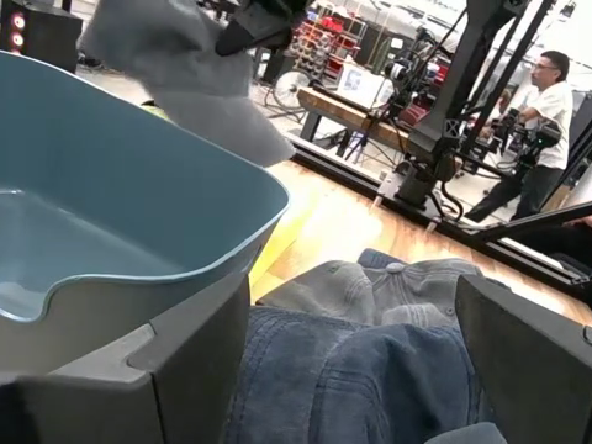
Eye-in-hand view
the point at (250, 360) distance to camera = 8.4 inches
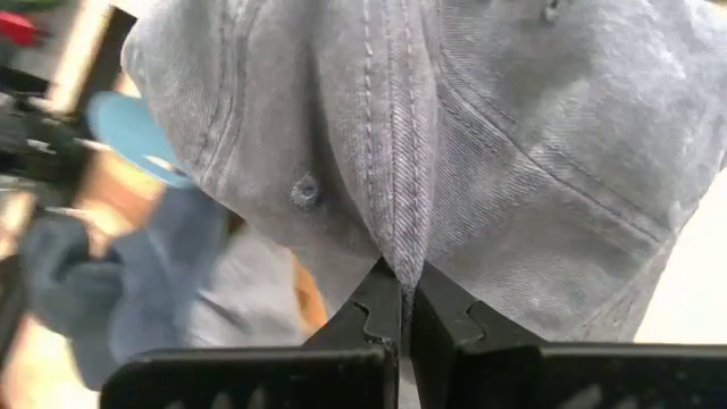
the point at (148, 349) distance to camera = 12.1 inches
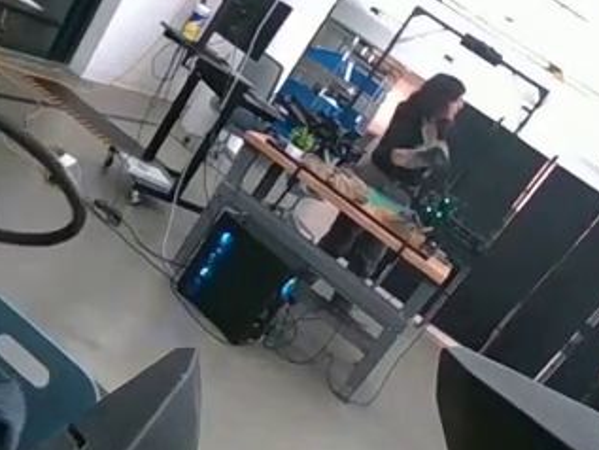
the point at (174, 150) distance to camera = 168.3 inches
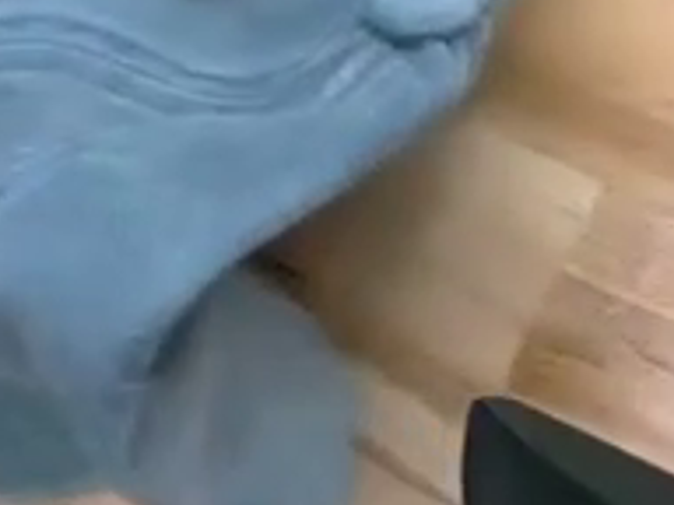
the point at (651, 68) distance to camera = 7.2 inches
